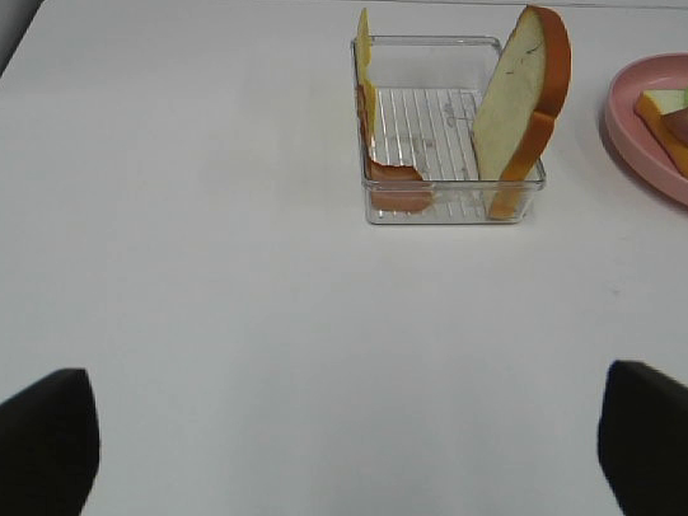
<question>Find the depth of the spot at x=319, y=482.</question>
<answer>Estimated at 35.0 centimeters.</answer>
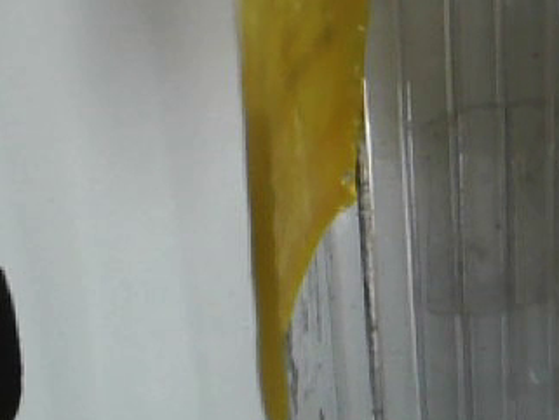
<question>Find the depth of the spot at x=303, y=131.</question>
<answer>Estimated at 16.1 centimeters.</answer>
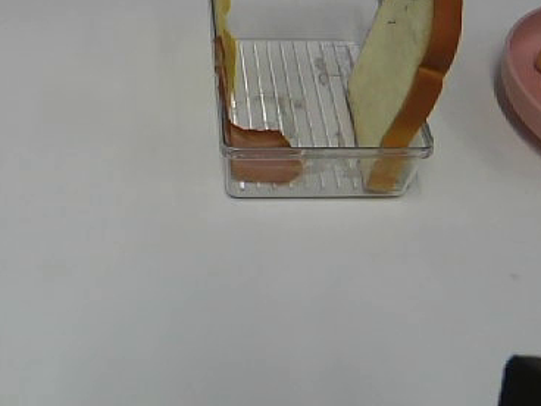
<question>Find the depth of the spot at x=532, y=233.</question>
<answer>Estimated at 48.9 centimeters.</answer>
